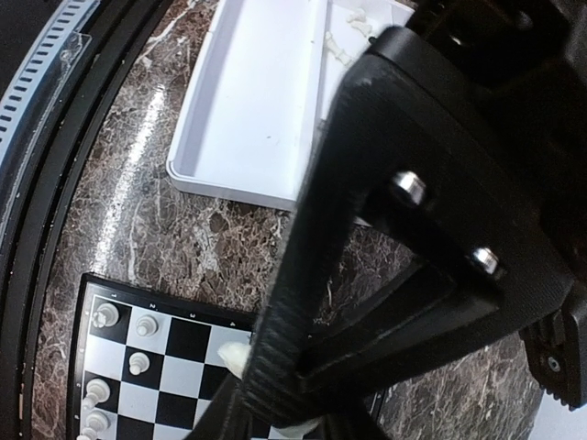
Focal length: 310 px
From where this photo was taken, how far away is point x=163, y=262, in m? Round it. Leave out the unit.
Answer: 0.24
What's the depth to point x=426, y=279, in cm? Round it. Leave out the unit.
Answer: 8
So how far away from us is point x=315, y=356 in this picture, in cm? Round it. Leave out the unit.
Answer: 8
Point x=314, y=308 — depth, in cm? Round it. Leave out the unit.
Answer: 6
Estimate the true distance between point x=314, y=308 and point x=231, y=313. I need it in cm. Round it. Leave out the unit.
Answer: 19
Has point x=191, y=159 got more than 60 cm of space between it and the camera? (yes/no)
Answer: No.
